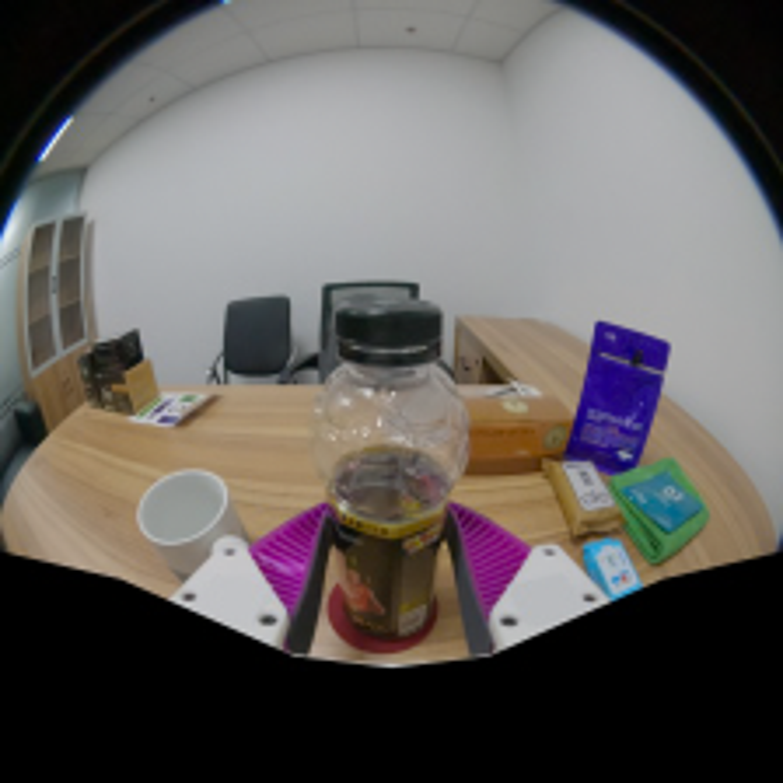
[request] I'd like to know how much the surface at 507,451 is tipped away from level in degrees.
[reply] 86 degrees
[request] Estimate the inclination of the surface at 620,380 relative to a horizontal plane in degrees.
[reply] 80 degrees
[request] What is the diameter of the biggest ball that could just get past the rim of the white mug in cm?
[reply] 8.4 cm
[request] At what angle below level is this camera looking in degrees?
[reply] 25 degrees
